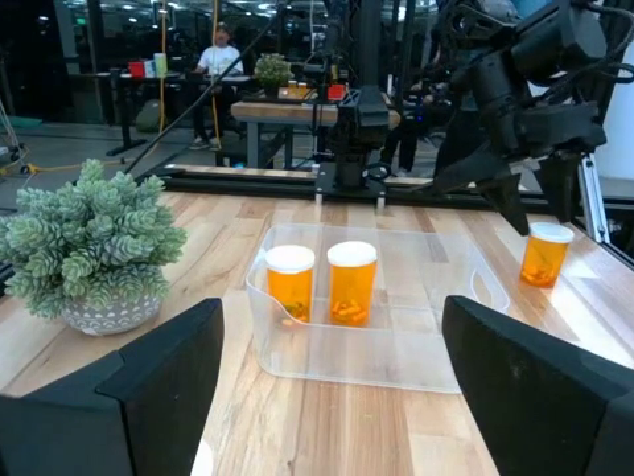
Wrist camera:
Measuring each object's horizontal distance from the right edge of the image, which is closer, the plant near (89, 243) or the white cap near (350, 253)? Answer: the white cap
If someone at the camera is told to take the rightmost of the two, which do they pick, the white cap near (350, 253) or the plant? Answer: the white cap
